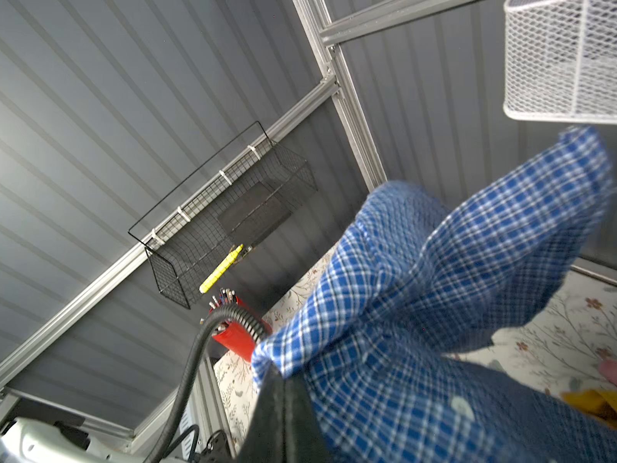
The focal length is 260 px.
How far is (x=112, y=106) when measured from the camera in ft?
1.478

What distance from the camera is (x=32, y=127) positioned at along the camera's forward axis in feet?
1.320

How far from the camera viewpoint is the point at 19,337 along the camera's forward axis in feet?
1.626

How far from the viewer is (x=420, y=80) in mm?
521

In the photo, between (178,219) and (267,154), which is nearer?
(178,219)

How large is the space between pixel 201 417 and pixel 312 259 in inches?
19.72

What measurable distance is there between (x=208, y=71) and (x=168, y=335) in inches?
24.32

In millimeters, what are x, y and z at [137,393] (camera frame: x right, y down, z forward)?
(-471, 417, 684)

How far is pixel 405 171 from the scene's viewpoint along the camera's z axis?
2.472 feet

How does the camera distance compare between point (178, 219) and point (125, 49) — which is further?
point (178, 219)

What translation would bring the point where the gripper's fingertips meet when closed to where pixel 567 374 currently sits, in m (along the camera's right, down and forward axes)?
(0.393, 0.150, 0.335)

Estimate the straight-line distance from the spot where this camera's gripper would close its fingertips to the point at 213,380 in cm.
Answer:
74.7

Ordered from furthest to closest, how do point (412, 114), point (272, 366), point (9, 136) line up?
point (412, 114), point (9, 136), point (272, 366)

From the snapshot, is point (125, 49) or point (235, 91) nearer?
point (125, 49)

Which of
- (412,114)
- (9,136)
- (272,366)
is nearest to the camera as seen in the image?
(272,366)

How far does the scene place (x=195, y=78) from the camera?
506 mm

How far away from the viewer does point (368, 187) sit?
0.872 metres

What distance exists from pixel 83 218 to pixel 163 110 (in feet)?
0.858

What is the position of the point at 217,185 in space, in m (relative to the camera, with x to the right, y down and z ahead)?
(-0.214, -0.101, 0.586)

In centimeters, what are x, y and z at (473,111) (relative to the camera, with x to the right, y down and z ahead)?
(29.1, -20.1, 48.8)

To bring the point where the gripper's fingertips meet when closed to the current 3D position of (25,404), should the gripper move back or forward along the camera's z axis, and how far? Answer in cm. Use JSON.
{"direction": "forward", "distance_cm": 15.6}

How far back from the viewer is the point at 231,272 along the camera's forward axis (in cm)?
71.0

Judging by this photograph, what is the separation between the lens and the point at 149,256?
21.65 inches

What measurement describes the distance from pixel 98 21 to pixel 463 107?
0.654m

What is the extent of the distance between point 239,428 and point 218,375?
0.160 meters

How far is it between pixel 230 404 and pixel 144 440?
0.296 metres

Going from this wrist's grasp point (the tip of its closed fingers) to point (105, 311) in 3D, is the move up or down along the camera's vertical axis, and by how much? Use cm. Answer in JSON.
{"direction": "down", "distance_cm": 12.6}
